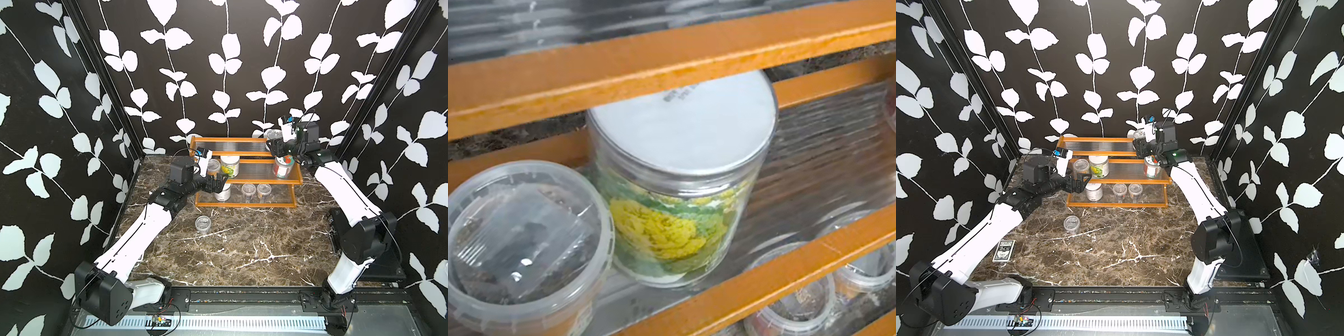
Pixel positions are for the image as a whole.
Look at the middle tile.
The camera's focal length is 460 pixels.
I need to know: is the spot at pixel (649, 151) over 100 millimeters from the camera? Yes
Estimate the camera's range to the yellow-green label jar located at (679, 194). The depth is 189 millimeters.
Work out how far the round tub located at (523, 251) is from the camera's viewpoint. Approximately 197 millimeters.
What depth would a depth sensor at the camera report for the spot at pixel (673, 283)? Close to 251 millimeters.
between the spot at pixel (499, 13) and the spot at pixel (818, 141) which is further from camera Farther: the spot at pixel (818, 141)
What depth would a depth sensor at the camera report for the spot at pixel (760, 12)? Close to 176 millimeters.
